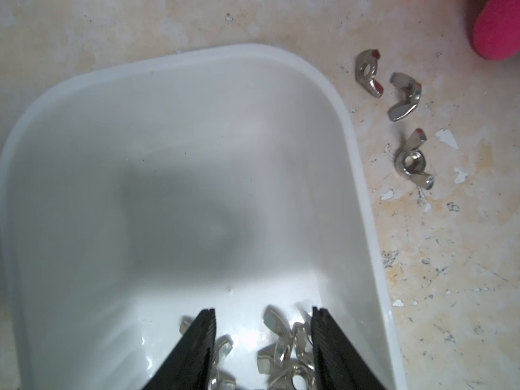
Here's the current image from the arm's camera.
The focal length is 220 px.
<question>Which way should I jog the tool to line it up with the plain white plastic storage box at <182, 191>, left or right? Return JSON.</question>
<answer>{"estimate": "left"}</answer>
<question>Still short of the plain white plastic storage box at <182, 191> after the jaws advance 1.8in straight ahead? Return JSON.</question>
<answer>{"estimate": true}</answer>
